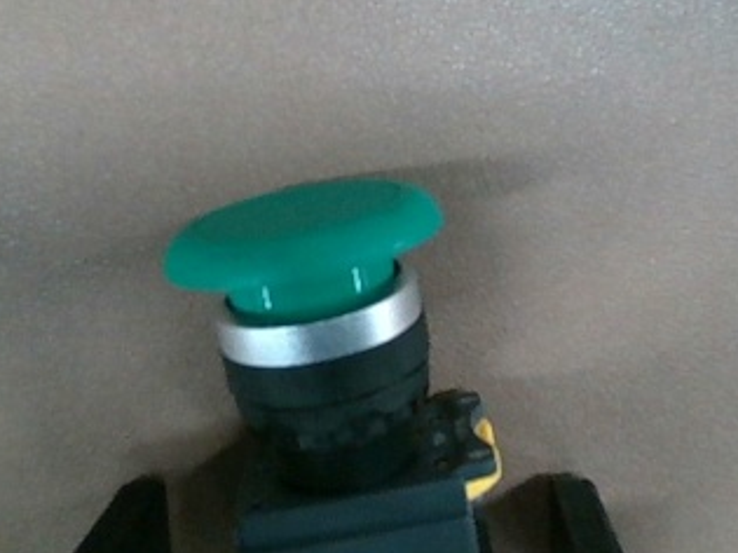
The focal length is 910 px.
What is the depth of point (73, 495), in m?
0.150
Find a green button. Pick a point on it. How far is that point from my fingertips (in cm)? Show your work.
Where the fingertips would meet: pixel (358, 516), depth ≈ 16.4 cm
Green button: pixel (296, 254), depth ≈ 11.7 cm
Ahead = object depth - fingertip depth = 11.7 - 16.4 = -4.7 cm
Right of the fingertips ≈ -0.5 cm
Down from the fingertips ≈ -5.1 cm
Total distance = √(ahead² + right² + down²) = √((-4.7)² + (-0.5)² + (-5.1)²) = 7.0 cm
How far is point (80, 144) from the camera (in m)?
0.143
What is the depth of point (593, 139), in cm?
14.6
